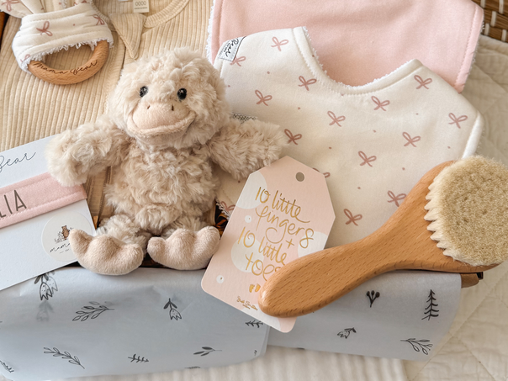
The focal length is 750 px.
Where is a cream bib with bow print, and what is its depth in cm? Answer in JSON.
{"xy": [348, 124], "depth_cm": 55.5}
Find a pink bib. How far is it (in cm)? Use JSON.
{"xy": [351, 16], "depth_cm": 61.2}
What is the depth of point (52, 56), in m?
0.608
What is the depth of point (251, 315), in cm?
50.1
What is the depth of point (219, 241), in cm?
49.9
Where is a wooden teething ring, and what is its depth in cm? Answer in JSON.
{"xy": [76, 71], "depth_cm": 59.8}
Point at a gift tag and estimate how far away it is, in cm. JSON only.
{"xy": [270, 235], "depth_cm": 51.2}
